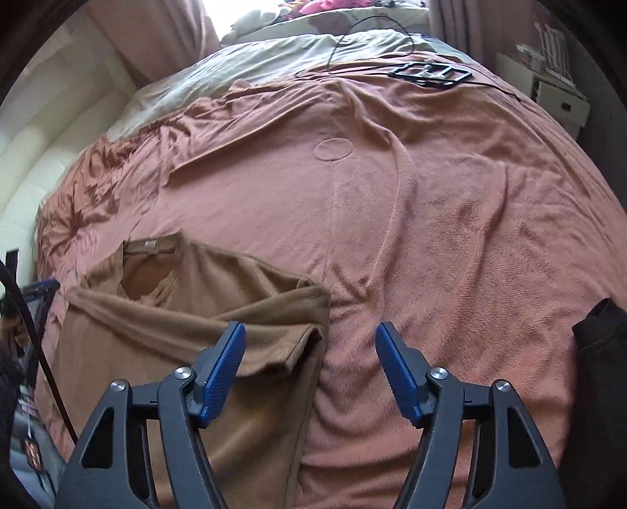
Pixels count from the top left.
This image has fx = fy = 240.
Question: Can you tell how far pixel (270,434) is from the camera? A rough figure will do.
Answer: 171 millimetres

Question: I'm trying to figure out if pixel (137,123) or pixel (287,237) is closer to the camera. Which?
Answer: Pixel (287,237)

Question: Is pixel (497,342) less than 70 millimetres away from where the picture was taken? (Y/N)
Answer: N

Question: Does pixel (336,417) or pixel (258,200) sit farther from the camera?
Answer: Pixel (258,200)

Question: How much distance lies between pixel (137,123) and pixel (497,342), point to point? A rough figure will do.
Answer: 1332 millimetres

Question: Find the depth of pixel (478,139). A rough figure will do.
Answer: 252 millimetres

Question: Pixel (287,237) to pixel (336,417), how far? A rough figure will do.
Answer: 202 millimetres

